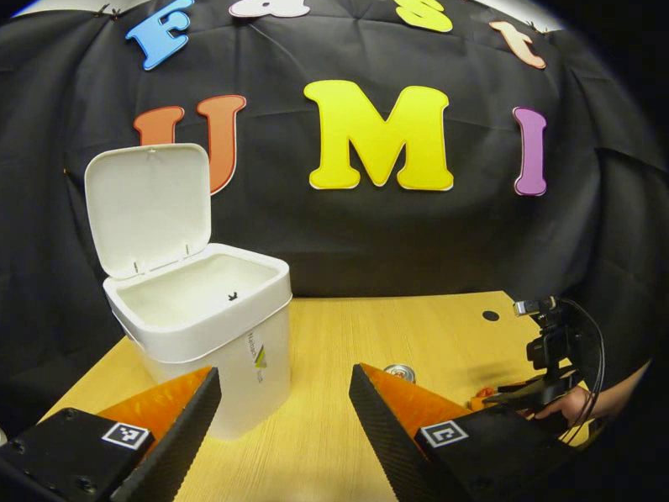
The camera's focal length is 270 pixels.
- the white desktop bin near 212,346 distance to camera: 21 cm
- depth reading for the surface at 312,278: 68 cm
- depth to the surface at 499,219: 63 cm
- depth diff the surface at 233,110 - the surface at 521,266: -18 cm
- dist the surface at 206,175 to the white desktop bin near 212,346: 29 cm
